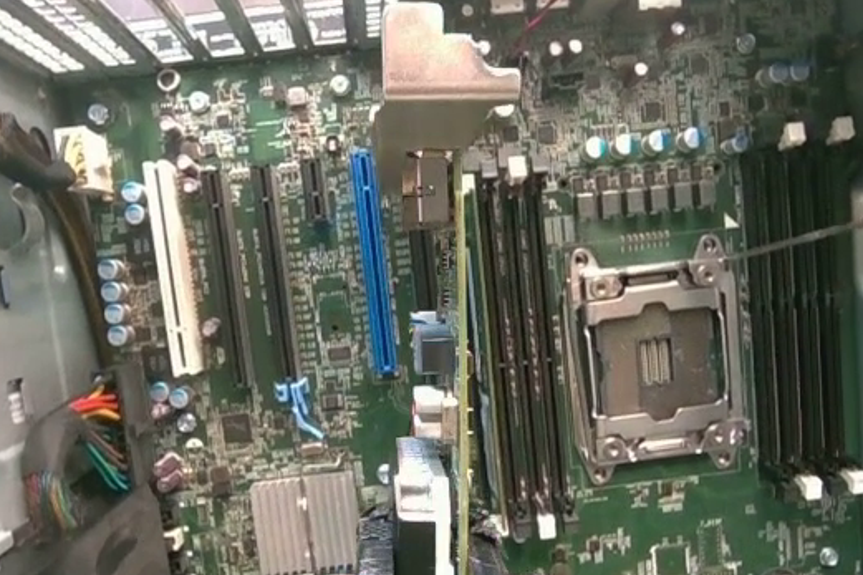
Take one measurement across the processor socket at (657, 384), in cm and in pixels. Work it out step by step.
True span: about 8.4 cm
Opposite edges: (646, 265), (665, 458)
Span in the image = sqrt((665 - 646)^2 + (458 - 265)^2) = 194 px
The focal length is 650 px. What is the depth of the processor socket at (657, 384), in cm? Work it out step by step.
Distance from the camera = focal length * true span / span in the image = 650 * 8.4 / 194 = 28.1 cm
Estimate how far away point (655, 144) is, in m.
0.27
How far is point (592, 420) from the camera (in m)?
0.28
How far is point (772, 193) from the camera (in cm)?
27.3
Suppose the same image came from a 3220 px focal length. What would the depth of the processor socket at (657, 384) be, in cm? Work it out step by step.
Distance from the camera = focal length * true span / span in the image = 3220 * 8.4 / 194 = 139.4 cm
